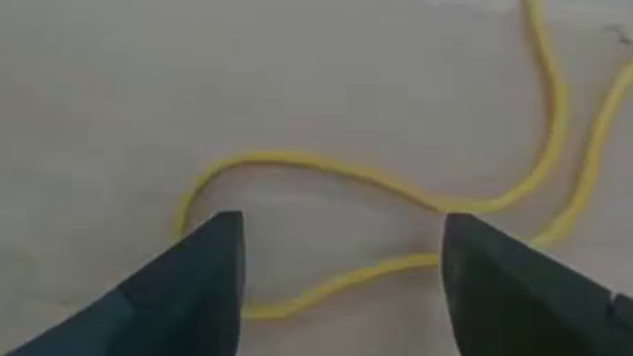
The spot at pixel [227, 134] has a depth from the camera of 10.9 cm.
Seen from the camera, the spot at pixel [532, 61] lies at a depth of 12.4 cm.
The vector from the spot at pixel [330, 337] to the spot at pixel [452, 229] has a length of 2.8 cm.
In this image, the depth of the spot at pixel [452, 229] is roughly 10.4 cm.
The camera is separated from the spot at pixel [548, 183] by 12.1 cm.
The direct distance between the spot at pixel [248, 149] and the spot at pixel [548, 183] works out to 5.8 cm.
